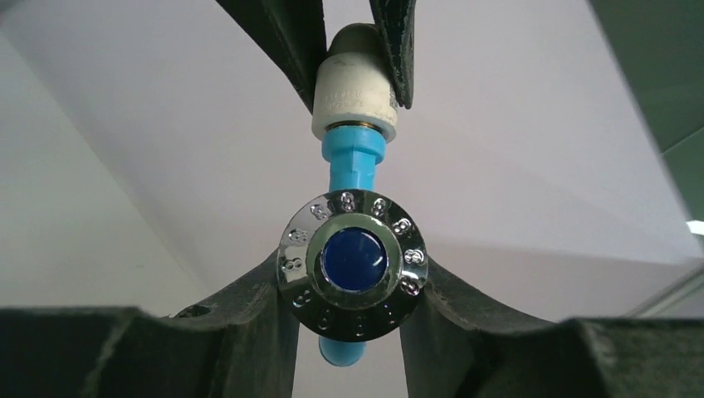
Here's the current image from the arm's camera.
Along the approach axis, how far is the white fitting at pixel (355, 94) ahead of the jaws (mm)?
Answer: About 35 millimeters, forward only.
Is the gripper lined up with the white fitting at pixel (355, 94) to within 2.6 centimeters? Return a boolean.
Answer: False
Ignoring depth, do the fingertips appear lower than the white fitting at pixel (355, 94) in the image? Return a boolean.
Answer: True.
